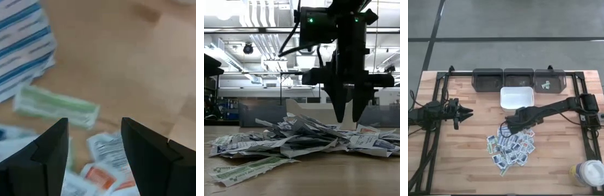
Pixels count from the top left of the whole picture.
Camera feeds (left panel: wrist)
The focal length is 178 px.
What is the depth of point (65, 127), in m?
0.09
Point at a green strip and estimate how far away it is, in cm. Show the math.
Position in the image: (57, 104)
Endpoints: (15, 97), (97, 115)
Span in pixels = √((97 - 15)² + (115 - 97)²) = 84 px
Actual span ≈ 6.3 cm
Distance from the camera = focal length × actual span / span in pixels = 178 × 6.3 / 84 = 13.3 cm
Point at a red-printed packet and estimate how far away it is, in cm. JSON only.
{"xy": [99, 174], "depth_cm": 14.3}
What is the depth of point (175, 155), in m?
0.06
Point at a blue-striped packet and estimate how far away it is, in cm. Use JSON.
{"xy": [5, 44], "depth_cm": 12.4}
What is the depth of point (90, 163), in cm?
14.2
